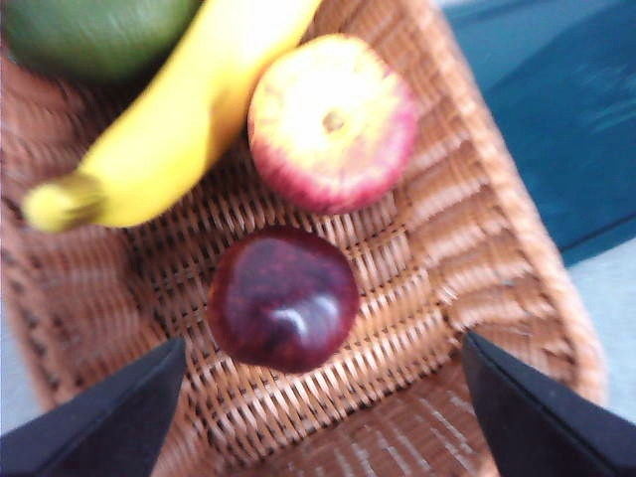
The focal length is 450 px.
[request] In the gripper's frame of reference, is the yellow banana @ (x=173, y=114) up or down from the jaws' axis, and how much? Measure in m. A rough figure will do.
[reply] 0.05 m up.
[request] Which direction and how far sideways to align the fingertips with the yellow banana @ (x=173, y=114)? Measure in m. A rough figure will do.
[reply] 0.06 m left.
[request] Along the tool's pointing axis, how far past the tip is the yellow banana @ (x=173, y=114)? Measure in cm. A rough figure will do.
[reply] 8 cm.
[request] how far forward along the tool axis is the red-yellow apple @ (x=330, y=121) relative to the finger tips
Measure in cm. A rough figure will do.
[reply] 7 cm.
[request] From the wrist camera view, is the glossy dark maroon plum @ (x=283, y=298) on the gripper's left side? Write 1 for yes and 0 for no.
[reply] 1
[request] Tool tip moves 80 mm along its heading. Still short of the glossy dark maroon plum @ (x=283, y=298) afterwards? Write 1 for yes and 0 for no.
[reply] 0
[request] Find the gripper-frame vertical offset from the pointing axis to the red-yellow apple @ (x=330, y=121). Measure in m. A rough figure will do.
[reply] 0.05 m up.
